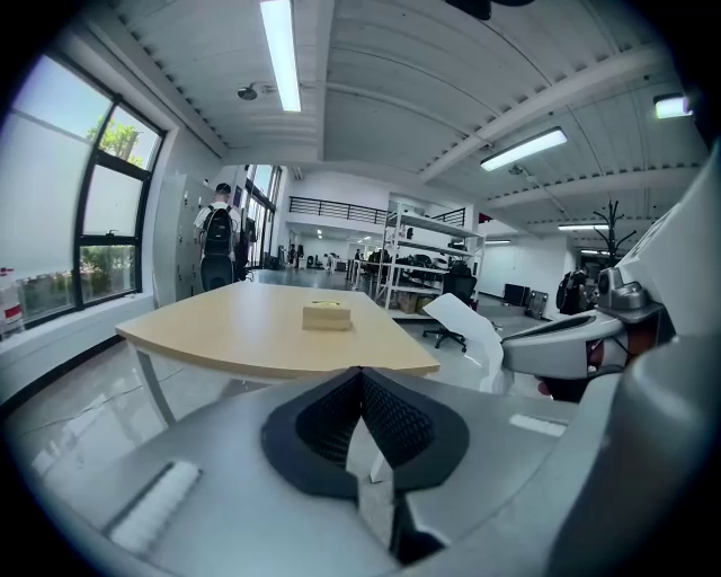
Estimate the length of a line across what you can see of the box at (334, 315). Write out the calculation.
Real size ≈ 15.6 cm
Endpoints: (303, 314), (351, 316)
Size in pixels = √((351 - 303)² + (316 - 314)²) = 48 px
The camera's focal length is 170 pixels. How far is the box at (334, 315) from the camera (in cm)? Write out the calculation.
Distance = focal length × real size / size in pixels = 170 × 15.6 / 48 = 55.2 cm
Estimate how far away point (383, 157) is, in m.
2.453
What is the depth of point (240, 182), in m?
2.927
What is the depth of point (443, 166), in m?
2.179
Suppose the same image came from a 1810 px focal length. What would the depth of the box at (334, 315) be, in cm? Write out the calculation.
Distance = focal length × real size / size in pixels = 1810 × 15.6 / 48 = 588.2 cm
